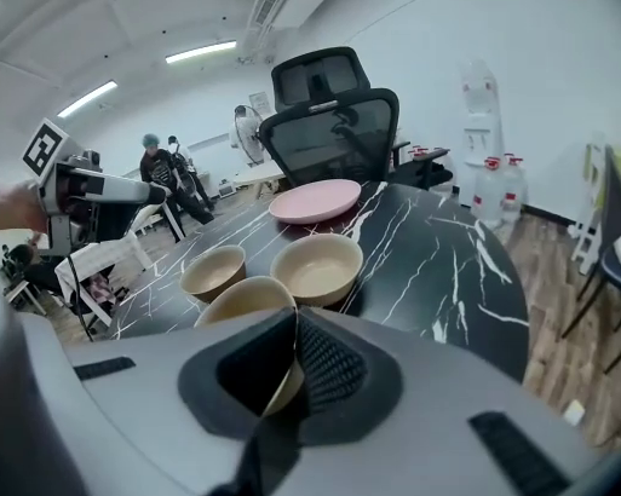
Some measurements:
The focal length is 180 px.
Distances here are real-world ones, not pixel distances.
need distance the spot at pixel x=216, y=128 to the spot at pixel x=268, y=91
Answer: About 160.9cm.
how far away is the spot at pixel x=401, y=317 from the camera in this shot
Answer: About 19.1cm.
The spot at pixel x=401, y=237 vs the spot at pixel x=216, y=128: is the first one nearer the camera? Return a boolean.
Answer: True
camera distance: the spot at pixel x=218, y=93 less than the spot at pixel x=431, y=317? Return a boolean.
Answer: False
Give me the range from the camera to the spot at pixel x=268, y=91.
Answer: About 343.8cm.
How far do you reckon the spot at pixel x=401, y=237 is from the spot at pixel x=333, y=78?
Answer: About 53.3cm.
